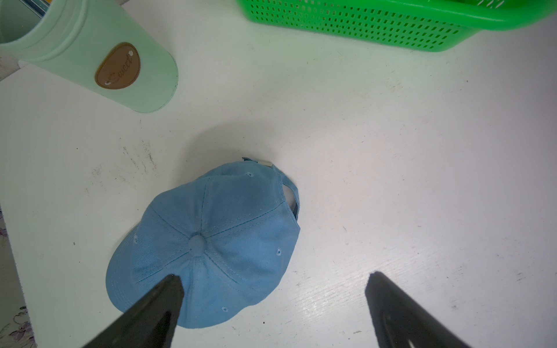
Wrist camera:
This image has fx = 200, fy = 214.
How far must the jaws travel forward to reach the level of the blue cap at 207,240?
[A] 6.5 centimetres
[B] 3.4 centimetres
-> [A] 6.5 centimetres
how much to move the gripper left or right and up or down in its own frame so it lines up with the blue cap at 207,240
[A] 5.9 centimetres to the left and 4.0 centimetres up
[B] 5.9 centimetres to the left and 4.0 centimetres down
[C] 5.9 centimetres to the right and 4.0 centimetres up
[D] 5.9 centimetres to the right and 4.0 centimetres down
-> [B] 5.9 centimetres to the left and 4.0 centimetres down
